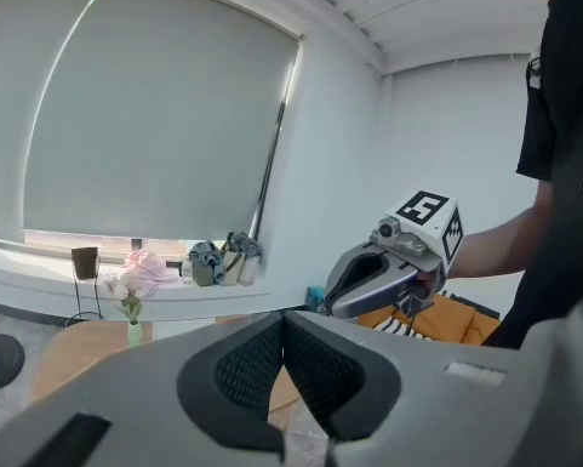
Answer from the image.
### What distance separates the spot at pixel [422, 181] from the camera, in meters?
1.474 meters.

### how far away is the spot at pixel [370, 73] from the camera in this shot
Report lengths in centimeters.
151.5 centimeters.

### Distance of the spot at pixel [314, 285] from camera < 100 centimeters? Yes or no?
No.

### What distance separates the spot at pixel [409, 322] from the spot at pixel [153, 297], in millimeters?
1785 millimeters.

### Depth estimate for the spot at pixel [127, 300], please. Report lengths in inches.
17.8 inches.

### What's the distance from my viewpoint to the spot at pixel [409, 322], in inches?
46.7 inches.

